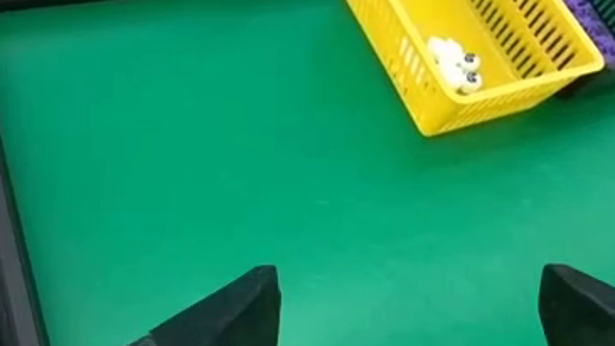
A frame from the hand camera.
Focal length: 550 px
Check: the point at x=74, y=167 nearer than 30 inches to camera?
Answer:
yes
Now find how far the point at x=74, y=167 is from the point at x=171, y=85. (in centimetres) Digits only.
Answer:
6.7
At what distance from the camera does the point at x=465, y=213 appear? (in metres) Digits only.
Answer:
0.300
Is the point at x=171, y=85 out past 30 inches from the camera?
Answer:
no
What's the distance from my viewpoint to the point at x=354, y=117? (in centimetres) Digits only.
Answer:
31.7
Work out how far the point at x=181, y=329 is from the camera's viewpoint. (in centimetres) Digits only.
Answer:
7.7
